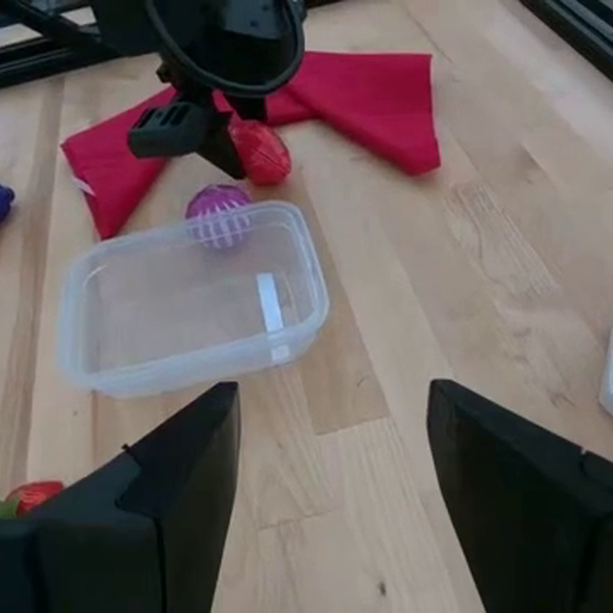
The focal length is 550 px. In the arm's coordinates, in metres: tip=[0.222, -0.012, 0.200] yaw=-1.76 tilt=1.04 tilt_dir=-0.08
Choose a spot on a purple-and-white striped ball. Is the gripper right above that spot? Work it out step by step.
Purple-and-white striped ball: pixel (222, 232)
Spot straight below the gripper: (375, 604)
Gap right in the picture: about -0.089 m
Gap up in the picture: about 0.248 m
Picture right, in the arm's axes = (cos(yaw), sin(yaw)) = (cos(-1.76), sin(-1.76)) = (-0.188, -0.982)
Picture up, in the arm's axes = (-sin(yaw), cos(yaw)) = (0.982, -0.188)
Move = gap right * picture right + gap up * picture up = -0.089 * (-0.188, -0.982) + 0.248 * (0.982, -0.188) = (0.260, 0.041) m
Goal = tip + move = (0.222, -0.012) + (0.260, 0.041) = (0.482, 0.029) m
Length of the move = sqrt(0.260^2 + 0.041^2) = 0.263 m
Lined up (within 0.02 m)? 0.263 >= 0.02, so no
